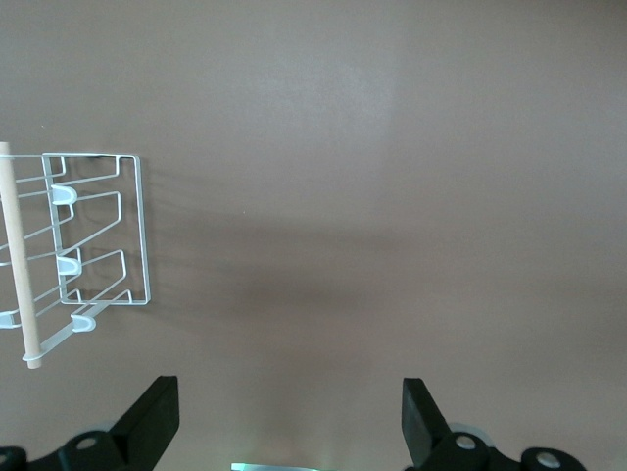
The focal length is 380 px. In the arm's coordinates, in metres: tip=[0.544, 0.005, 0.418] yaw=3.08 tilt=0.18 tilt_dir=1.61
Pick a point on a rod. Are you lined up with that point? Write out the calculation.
Rod: pixel (7, 177)
Spot straight below the gripper: (304, 209)
Gap right in the picture ≈ -0.294 m
Gap up in the picture ≈ 0.071 m
Picture right, in the arm's axes = (cos(yaw), sin(yaw)) = (cos(3.08), sin(3.08)) = (-0.998, 0.062)
Picture up, in the arm's axes = (-sin(yaw), cos(yaw)) = (-0.062, -0.998)
Move = gap right * picture right + gap up * picture up = -0.294 * (-0.998, 0.062) + 0.071 * (-0.062, -0.998) = (0.289, -0.089) m
Goal = tip + move = (0.544, 0.005) + (0.289, -0.089) = (0.833, -0.084) m
Distance to move = sqrt(0.289^2 + (-0.089)^2) = 0.302 m
Lined up (within 0.02 m)? 0.302 >= 0.02, so no
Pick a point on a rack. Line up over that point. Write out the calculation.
Rack: pixel (71, 196)
Spot straight below the gripper: (304, 209)
Gap right in the picture ≈ -0.247 m
Gap up in the picture ≈ 0.047 m
Picture right, in the arm's axes = (cos(yaw), sin(yaw)) = (cos(3.08), sin(3.08)) = (-0.998, 0.062)
Picture up, in the arm's axes = (-sin(yaw), cos(yaw)) = (-0.062, -0.998)
Move = gap right * picture right + gap up * picture up = -0.247 * (-0.998, 0.062) + 0.047 * (-0.062, -0.998) = (0.244, -0.062) m
Goal = tip + move = (0.544, 0.005) + (0.244, -0.062) = (0.788, -0.057) m
Distance to move = sqrt(0.244^2 + (-0.062)^2) = 0.252 m
Lined up before moving (within 0.02 m)? 0.252 >= 0.02, so no
